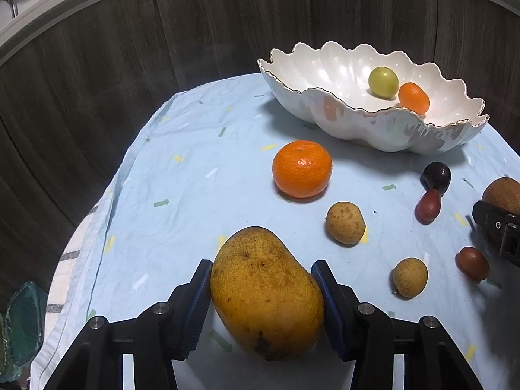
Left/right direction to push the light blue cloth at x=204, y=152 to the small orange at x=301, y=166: right.
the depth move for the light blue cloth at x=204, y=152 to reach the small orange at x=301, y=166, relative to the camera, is closer
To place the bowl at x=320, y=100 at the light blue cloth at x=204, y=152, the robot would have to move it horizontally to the left in the image.
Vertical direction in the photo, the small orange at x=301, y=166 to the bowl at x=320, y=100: up.
